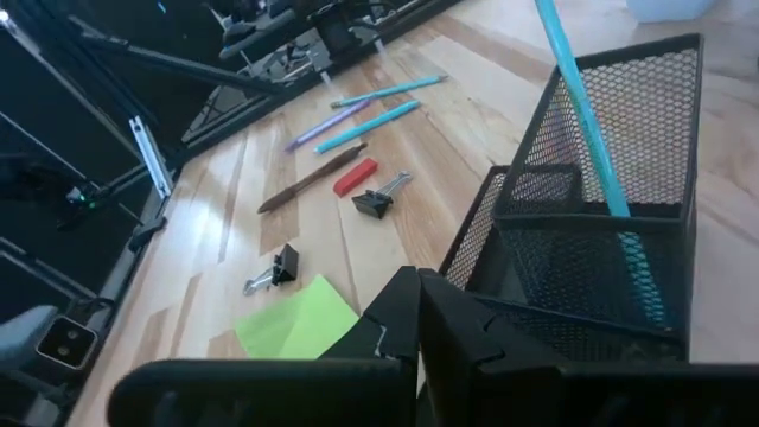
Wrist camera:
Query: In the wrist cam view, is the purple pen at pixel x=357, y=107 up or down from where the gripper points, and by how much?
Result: You need 1.1 cm up.
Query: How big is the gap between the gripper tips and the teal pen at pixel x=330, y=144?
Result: Looks like 38.4 cm.
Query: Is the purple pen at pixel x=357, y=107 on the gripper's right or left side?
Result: Hmm, left.
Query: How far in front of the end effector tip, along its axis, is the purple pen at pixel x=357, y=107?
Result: Approximately 44.3 cm.
